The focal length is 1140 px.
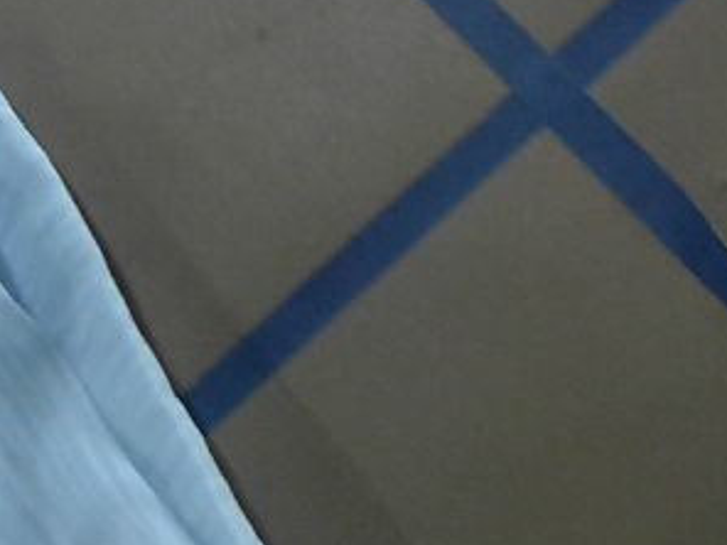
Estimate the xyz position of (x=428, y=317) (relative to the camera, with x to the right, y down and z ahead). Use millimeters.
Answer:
(13, 9, 223)

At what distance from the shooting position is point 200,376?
0.758ft

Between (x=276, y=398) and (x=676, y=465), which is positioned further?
(x=276, y=398)

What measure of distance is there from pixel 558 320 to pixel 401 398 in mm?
34

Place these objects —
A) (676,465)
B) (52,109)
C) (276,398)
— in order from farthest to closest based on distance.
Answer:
(52,109) > (276,398) > (676,465)

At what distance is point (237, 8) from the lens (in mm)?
246

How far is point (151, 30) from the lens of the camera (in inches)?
9.82

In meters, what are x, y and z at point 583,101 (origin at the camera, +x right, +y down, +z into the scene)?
(0.043, -0.033, 0.224)

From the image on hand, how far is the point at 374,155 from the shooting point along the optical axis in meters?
0.232

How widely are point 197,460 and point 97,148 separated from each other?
0.072 meters

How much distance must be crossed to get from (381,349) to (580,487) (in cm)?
4.7

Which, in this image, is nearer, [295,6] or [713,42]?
[713,42]

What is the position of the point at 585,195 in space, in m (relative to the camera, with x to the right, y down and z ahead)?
(0.043, -0.015, 0.221)

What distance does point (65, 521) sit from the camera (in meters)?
0.223

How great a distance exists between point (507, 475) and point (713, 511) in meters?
0.038

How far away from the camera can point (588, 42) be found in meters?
0.226

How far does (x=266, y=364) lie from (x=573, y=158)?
7.3 centimetres

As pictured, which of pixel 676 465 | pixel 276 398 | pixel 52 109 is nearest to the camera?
pixel 676 465

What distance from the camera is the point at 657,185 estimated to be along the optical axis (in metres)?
0.218

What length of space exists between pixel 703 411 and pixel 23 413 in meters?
0.133

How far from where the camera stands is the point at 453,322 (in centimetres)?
22.2

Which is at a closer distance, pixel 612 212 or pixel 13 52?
pixel 612 212

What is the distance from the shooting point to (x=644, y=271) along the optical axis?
0.215 meters
